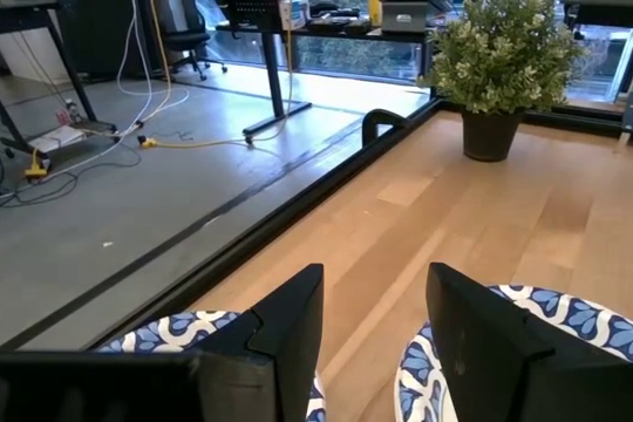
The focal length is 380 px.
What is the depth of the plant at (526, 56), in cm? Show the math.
Real size ≈ 17.4 cm
Endpoints: (434, 56), (579, 56)
Apparent size = 579 - 434 = 145 px
Depth = focal length * real size / apparent size = 380 * 17.4 / 145 = 45.6 cm
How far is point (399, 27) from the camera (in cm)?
198.1
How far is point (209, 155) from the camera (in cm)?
267.5
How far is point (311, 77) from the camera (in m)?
3.956
